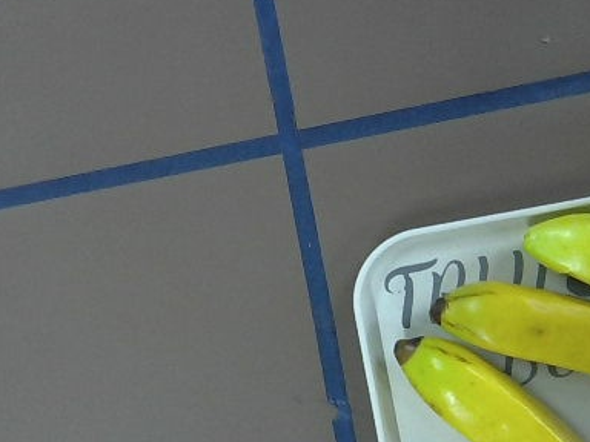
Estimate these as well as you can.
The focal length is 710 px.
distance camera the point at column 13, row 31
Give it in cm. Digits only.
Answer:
35.4
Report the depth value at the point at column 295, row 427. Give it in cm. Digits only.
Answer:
35.4
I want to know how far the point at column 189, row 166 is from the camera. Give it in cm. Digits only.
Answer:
35.4
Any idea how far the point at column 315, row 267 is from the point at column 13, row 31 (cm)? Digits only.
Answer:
19.3
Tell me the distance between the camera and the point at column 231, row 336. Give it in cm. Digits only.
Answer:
35.4
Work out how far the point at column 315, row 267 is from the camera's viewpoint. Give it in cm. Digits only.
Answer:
35.4
